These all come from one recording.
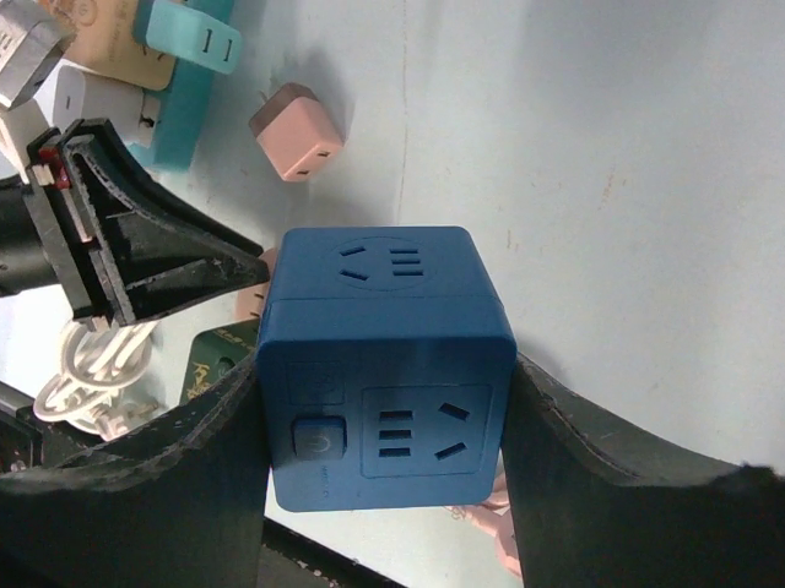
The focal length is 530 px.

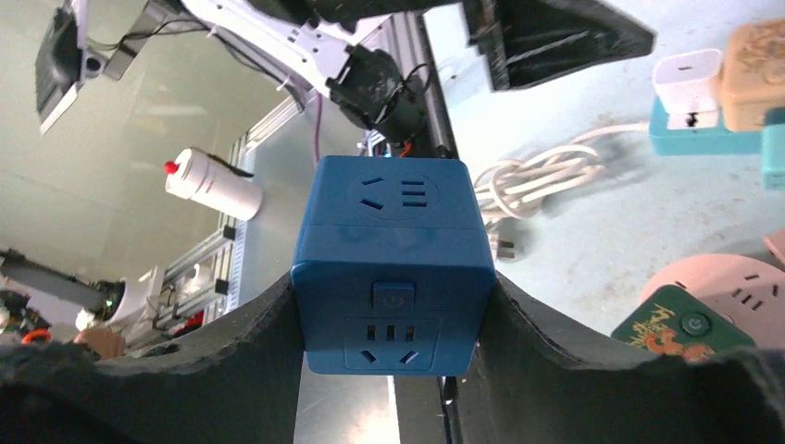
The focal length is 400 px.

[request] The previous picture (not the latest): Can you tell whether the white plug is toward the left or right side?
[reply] Left
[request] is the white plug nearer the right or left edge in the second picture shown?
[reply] Right
